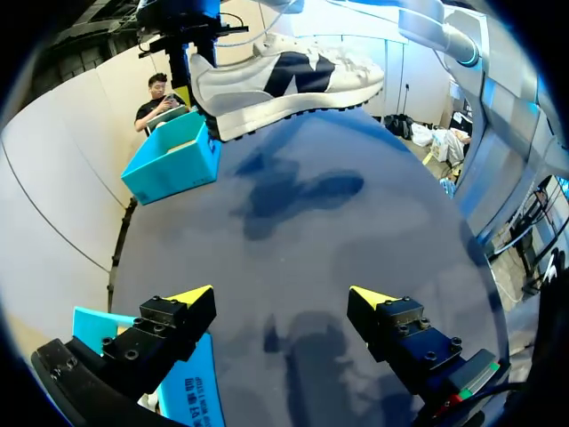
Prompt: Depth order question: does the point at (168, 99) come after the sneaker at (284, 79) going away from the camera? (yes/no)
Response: Yes

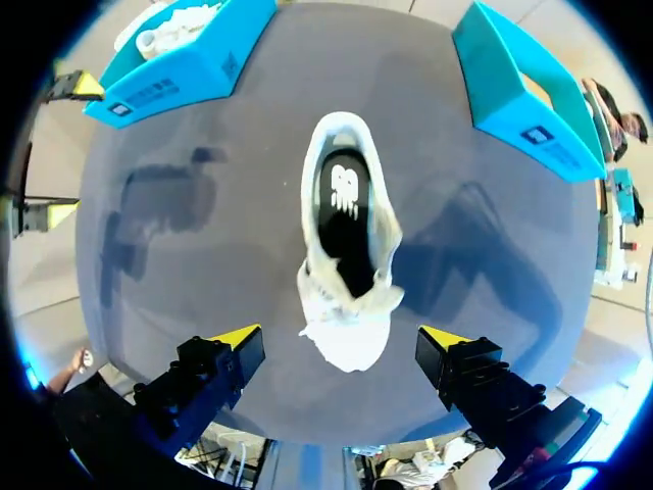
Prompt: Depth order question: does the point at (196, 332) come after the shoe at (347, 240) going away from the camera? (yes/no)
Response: Yes

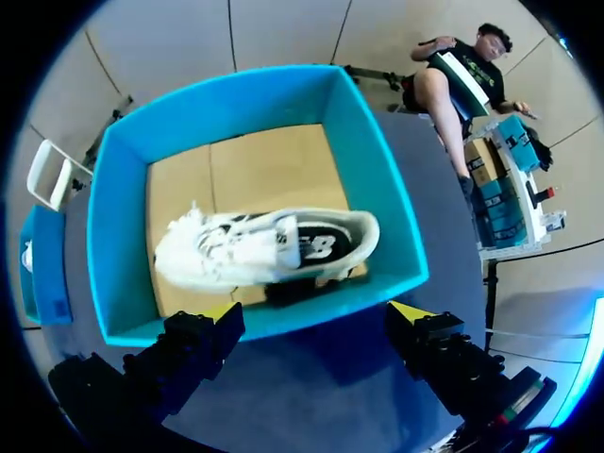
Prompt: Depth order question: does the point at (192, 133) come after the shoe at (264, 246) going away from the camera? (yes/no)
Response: Yes

